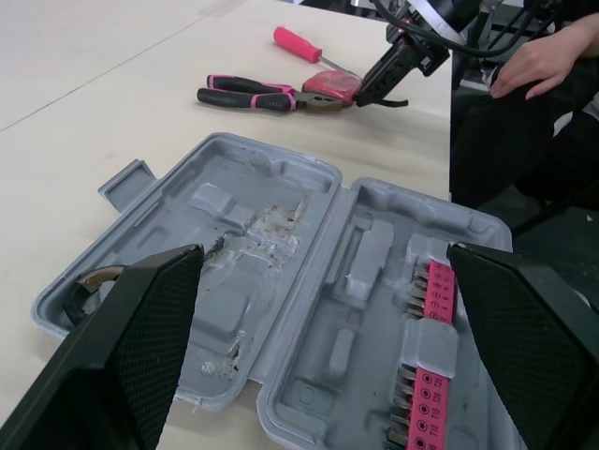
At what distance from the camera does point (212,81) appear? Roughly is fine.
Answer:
41 cm
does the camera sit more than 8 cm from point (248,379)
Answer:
Yes
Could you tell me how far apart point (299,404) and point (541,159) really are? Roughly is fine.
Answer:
85 cm
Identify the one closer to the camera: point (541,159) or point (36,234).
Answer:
Point (36,234)
